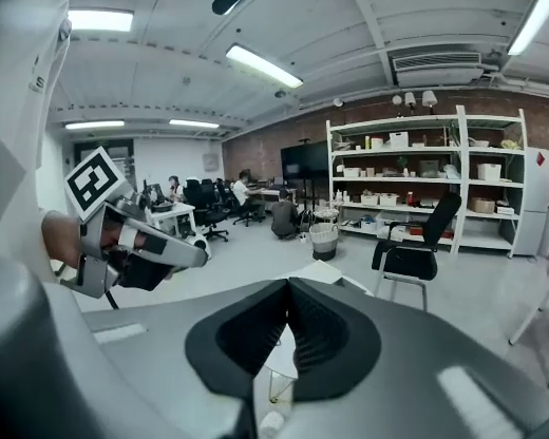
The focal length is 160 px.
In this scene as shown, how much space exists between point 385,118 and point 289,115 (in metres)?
2.037

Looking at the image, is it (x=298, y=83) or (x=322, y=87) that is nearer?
(x=298, y=83)

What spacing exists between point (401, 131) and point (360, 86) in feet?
4.117

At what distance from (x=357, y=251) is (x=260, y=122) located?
383.0 cm

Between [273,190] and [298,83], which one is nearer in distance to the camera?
[298,83]

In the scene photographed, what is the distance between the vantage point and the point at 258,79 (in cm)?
213.4

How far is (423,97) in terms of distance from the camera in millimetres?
1210

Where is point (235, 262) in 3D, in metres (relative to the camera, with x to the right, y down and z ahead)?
(-0.509, 0.567, 2.088)

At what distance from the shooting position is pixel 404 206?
6.001 feet

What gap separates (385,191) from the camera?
229.4 centimetres

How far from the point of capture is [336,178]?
2.376m

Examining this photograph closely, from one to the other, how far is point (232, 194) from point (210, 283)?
2251mm

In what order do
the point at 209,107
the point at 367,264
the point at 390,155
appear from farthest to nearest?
1. the point at 209,107
2. the point at 390,155
3. the point at 367,264

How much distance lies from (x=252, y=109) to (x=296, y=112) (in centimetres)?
113.6

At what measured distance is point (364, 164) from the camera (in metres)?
2.437

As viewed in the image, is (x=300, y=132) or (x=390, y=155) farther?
(x=300, y=132)

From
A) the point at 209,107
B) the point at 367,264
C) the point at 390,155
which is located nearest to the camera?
the point at 367,264

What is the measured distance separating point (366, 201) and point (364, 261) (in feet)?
2.958

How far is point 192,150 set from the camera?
15.224 feet

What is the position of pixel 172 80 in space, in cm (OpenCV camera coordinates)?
(-170.3, -214.9, 177.8)

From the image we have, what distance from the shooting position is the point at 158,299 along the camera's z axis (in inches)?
54.96

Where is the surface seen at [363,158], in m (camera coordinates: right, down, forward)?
(1.566, -1.048, 2.421)

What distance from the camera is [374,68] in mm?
1572
